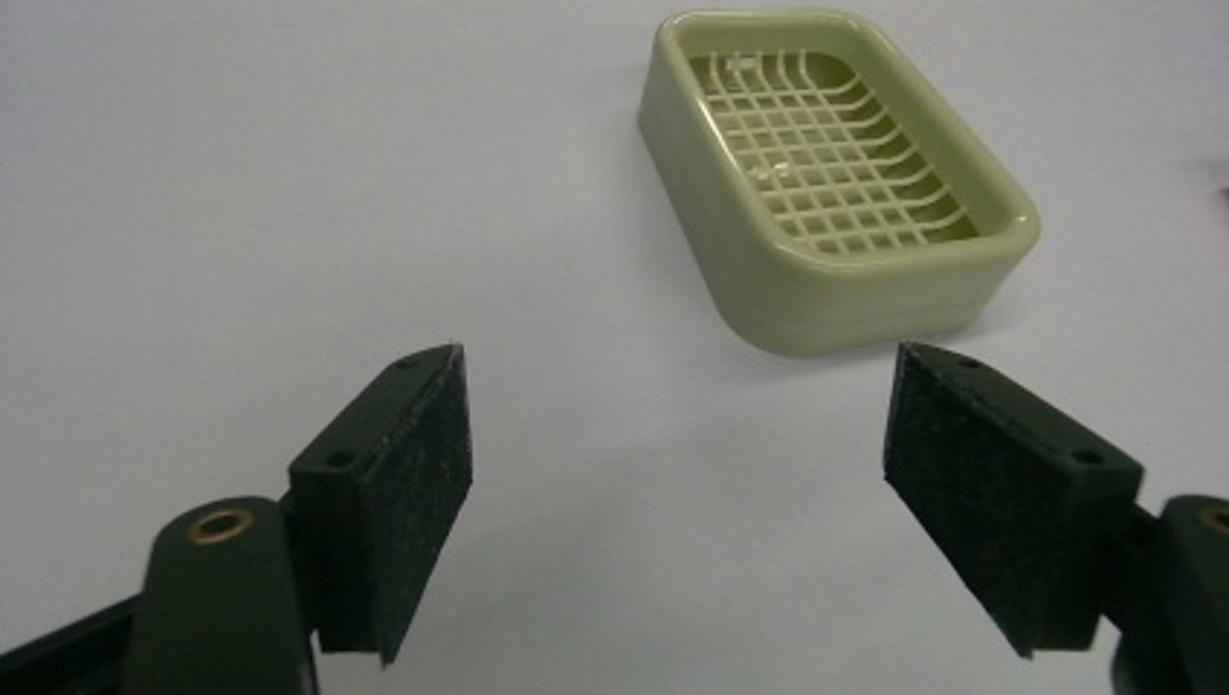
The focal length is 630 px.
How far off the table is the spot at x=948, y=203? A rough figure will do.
Approx. 2 cm.
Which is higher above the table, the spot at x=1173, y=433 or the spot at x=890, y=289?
The spot at x=890, y=289.
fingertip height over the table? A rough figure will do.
Approx. 4 cm.
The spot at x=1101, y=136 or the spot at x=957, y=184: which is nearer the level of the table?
The spot at x=1101, y=136.
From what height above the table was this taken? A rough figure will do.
Approx. 14 cm.
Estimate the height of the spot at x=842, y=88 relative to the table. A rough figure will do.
Approx. 2 cm.
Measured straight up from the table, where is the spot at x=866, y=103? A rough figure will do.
Approx. 2 cm.
